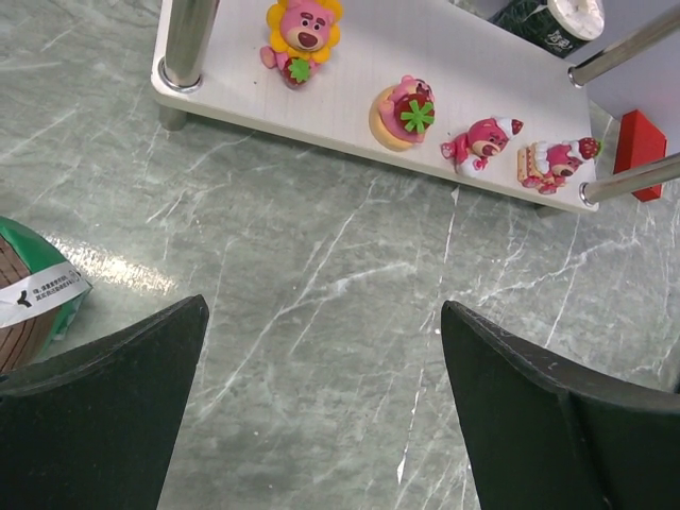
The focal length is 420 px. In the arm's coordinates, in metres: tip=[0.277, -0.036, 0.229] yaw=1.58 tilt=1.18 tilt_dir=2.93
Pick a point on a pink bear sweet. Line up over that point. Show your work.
Pink bear sweet: pixel (471, 149)
Where the gripper would land: (206, 335)
Gap right in the picture ≈ 0.202 m
Gap up in the picture ≈ 0.170 m
Picture right, in the arm's axes = (cos(yaw), sin(yaw)) = (cos(1.58), sin(1.58)) = (-0.009, 1.000)
Picture up, in the arm's axes = (-sin(yaw), cos(yaw)) = (-1.000, -0.009)
Move = gap right × picture right + gap up × picture up = 0.202 × (-0.009, 1.000) + 0.170 × (-1.000, -0.009) = (-0.172, 0.200) m
Target = tip + move = (0.277, -0.036) + (-0.172, 0.200) = (0.105, 0.164) m
Distance to move = √((-0.172)² + 0.200²) = 0.264 m
Lined up already (within 0.02 m)? 0.264 ≥ 0.02, so no
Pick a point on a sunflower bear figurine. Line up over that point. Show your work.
Sunflower bear figurine: pixel (305, 32)
Where the gripper would land: (206, 335)
Gap right in the picture ≈ 0.028 m
Gap up in the picture ≈ 0.209 m
Picture right, in the arm's axes = (cos(yaw), sin(yaw)) = (cos(1.58), sin(1.58)) = (-0.009, 1.000)
Picture up, in the arm's axes = (-sin(yaw), cos(yaw)) = (-1.000, -0.009)
Move = gap right × picture right + gap up × picture up = 0.028 × (-0.009, 1.000) + 0.209 × (-1.000, -0.009) = (-0.209, 0.026) m
Target = tip + move = (0.277, -0.036) + (-0.209, 0.026) = (0.068, -0.010) m
Distance to move = √((-0.209)² + 0.026²) = 0.211 m
Lined up already (within 0.02 m)? 0.211 ≥ 0.02, so no
